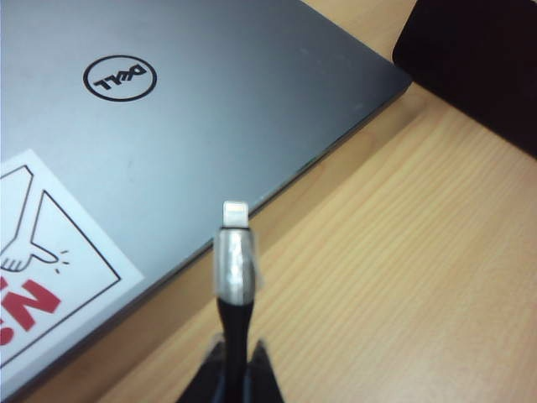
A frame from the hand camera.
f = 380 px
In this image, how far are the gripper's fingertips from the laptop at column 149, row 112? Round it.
16 centimeters
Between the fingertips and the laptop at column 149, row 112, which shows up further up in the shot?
the laptop at column 149, row 112
